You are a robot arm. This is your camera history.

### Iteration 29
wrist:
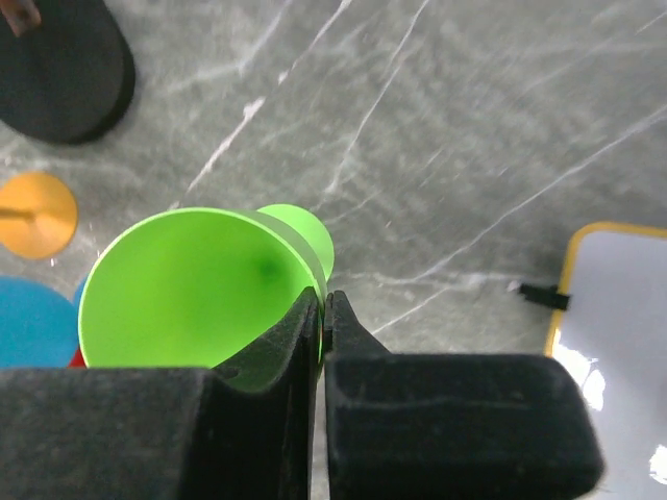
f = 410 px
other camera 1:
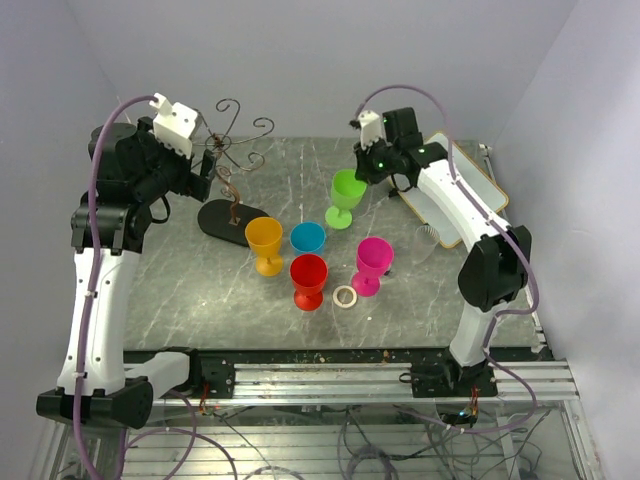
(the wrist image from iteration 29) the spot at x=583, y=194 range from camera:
33.5cm

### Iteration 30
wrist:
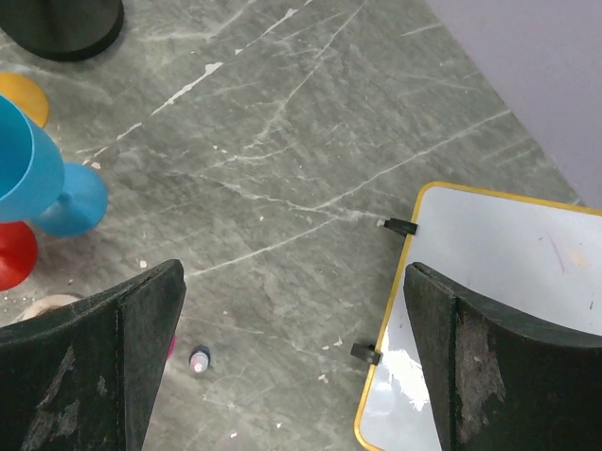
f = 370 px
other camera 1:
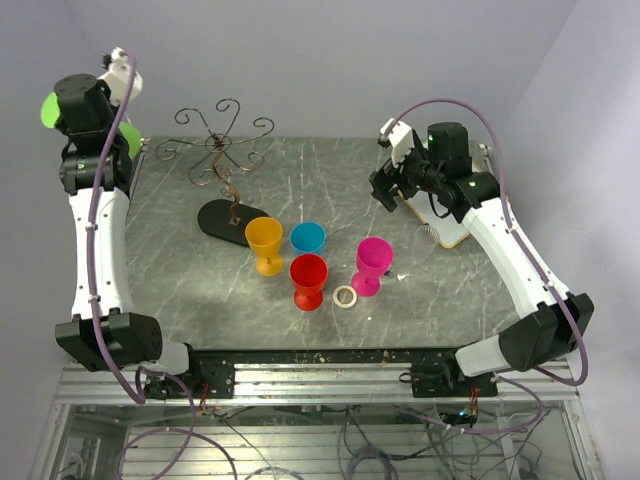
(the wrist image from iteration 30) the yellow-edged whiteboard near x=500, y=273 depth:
37.7cm
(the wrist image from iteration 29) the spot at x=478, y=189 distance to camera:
33.7cm
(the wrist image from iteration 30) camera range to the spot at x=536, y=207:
37.9cm
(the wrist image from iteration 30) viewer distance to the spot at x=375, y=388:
39.3cm
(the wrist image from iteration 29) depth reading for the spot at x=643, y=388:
27.8cm
